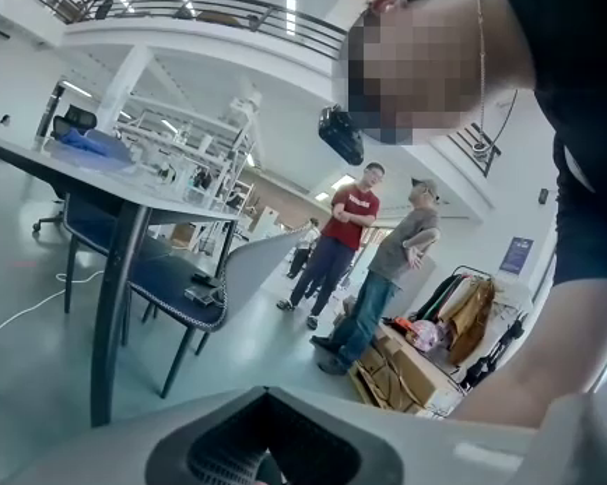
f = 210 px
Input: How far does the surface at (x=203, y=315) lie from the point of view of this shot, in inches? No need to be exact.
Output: The depth is 22 inches.
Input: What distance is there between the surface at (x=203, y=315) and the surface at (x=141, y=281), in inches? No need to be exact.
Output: Approximately 9 inches.
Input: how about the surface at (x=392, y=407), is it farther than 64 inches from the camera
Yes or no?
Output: no
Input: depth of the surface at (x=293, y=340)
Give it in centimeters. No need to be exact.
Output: I'd say 160 centimeters.
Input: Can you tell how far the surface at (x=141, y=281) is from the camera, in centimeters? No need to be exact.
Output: The depth is 53 centimeters.
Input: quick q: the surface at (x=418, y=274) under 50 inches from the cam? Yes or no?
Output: no
